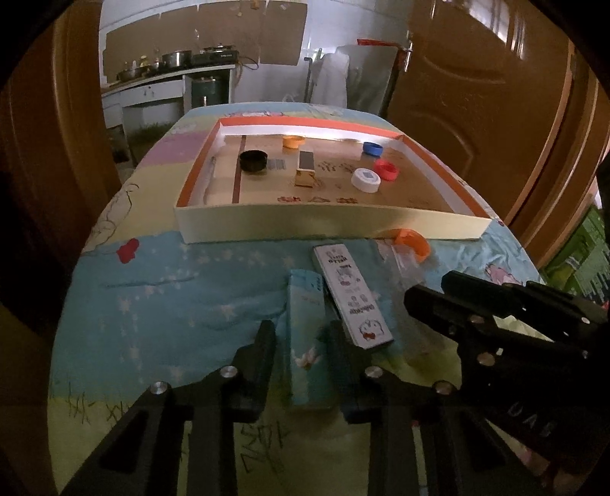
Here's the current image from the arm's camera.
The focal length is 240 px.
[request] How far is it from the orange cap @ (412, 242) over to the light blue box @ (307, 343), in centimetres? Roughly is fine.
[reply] Around 12 centimetres
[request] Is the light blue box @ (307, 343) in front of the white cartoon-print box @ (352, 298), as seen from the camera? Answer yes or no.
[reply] Yes
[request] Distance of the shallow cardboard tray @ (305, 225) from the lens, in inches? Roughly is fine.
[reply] Around 6 inches
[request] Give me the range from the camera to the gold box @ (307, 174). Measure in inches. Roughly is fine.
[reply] Around 8 inches
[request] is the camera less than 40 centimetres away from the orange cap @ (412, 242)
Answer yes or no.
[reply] Yes
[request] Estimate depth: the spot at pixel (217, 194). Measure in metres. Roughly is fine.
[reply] Around 0.20 metres
